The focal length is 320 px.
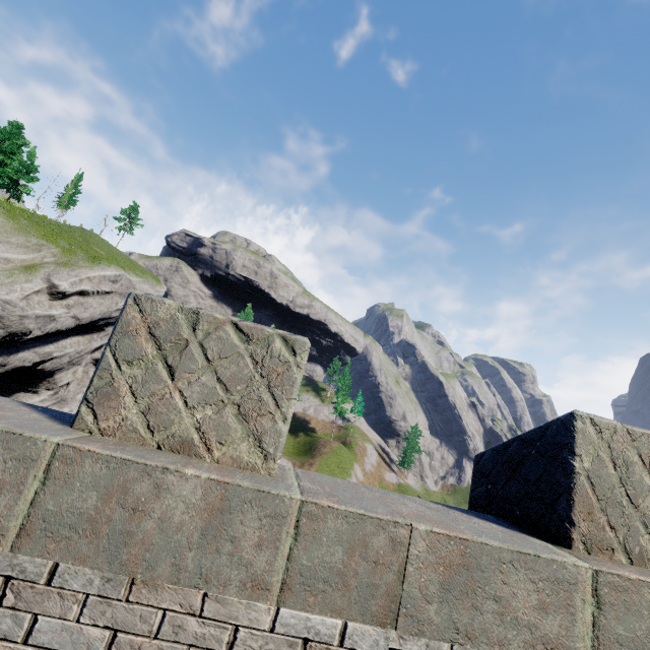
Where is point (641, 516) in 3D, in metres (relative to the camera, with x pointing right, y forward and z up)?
(2.34, 2.41, -1.42)

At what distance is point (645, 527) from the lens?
2391mm

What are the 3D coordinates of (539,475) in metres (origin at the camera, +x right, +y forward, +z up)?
(1.76, 2.67, -1.24)

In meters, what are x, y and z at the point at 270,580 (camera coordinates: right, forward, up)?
(-0.29, 1.73, -1.36)

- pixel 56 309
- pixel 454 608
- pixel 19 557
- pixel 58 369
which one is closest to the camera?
pixel 19 557

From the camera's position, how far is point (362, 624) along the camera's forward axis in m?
1.75

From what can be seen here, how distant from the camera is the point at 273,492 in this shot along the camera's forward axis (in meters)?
1.85

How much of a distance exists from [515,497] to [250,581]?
2.36 meters

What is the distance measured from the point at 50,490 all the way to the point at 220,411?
0.93m

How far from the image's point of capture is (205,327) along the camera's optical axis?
2.34m

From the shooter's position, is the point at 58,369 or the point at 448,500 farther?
the point at 448,500

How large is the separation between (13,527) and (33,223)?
1757 inches

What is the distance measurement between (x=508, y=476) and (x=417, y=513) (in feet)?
4.32

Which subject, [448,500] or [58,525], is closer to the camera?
[58,525]

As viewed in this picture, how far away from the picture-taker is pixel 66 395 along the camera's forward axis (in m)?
38.9

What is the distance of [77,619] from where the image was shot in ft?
5.23

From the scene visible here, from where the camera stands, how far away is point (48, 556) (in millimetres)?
1612

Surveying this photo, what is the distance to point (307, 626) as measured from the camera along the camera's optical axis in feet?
5.61

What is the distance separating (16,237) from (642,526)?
144 feet

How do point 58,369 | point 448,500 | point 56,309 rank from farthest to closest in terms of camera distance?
point 448,500, point 58,369, point 56,309

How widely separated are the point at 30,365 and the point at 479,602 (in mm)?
43200

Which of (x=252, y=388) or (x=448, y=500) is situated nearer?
(x=252, y=388)

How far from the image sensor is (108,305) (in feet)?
119
